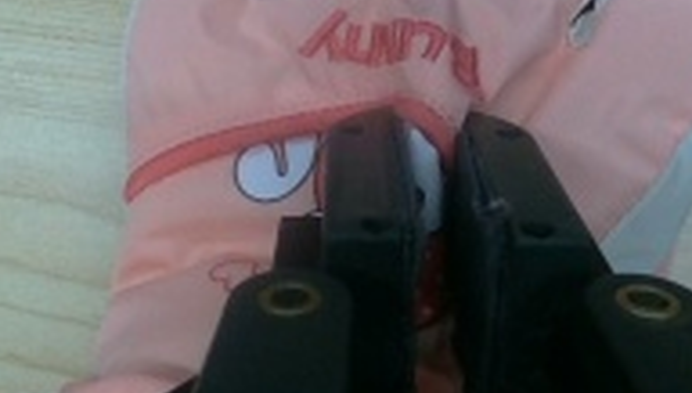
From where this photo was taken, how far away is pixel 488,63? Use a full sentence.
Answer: The estimated depth of pixel 488,63 from the camera is 4.6 in.
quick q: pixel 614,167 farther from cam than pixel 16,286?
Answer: no
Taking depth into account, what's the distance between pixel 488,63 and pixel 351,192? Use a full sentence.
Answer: The distance separating pixel 488,63 and pixel 351,192 is roughly 1.6 in.
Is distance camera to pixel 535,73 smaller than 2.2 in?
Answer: no
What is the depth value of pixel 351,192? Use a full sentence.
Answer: Pixel 351,192 appears at a camera distance of 3.4 in.
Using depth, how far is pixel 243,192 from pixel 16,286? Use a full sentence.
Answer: Taking depth into account, pixel 243,192 and pixel 16,286 are 2.2 in apart.
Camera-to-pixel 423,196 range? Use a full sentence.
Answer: In this image, the depth of pixel 423,196 is roughly 4.1 in.
